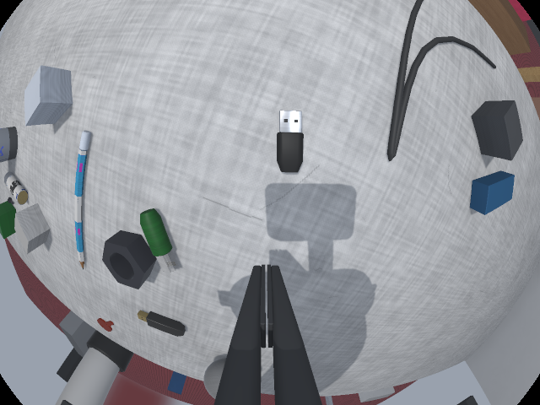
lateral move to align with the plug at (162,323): Left by 0.100 m
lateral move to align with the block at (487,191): Right by 0.183 m
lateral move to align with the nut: Left by 0.091 m
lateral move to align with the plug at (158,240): Left by 0.070 m
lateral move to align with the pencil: Left by 0.155 m
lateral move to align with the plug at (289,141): Right by 0.013 m
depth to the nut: 0.111 m
